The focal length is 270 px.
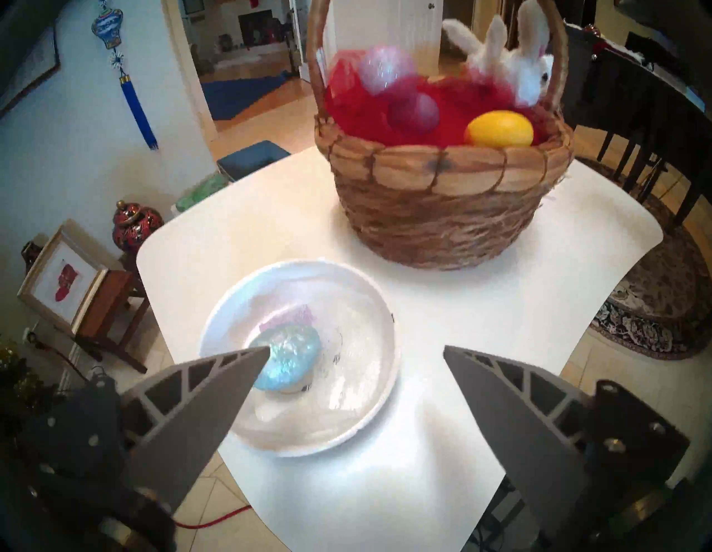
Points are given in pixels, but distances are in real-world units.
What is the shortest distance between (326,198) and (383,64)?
194 mm

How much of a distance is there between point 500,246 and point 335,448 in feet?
0.721

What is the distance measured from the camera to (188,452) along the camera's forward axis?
0.062 m

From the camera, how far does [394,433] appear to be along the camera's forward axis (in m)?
0.181

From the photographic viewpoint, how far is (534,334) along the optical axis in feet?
0.720

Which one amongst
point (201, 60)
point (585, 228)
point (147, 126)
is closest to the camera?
point (585, 228)

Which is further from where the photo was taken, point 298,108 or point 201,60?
point 201,60

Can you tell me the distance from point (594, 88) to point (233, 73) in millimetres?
5063

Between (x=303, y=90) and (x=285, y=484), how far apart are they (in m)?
3.840

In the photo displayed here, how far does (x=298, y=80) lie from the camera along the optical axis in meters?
3.394

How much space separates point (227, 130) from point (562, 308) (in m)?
3.058

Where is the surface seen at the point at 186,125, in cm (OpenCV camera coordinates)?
(-78.6, -70.3, 111.6)

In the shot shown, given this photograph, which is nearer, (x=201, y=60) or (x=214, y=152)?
(x=214, y=152)

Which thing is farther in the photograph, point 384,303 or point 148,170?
point 148,170

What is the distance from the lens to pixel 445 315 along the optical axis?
0.237 metres

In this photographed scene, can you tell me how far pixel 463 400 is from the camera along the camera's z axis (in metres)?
0.192

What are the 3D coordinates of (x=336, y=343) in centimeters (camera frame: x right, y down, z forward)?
(-1.5, 5.2, 21.1)

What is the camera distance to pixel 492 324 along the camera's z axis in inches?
9.01

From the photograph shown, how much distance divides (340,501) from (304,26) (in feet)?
13.663

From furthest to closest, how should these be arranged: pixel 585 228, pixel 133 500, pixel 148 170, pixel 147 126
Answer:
pixel 148 170 → pixel 147 126 → pixel 585 228 → pixel 133 500

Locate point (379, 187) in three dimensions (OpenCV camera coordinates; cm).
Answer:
(1.7, -6.5, 19.6)

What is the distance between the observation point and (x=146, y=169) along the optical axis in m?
1.063

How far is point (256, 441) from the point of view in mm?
140
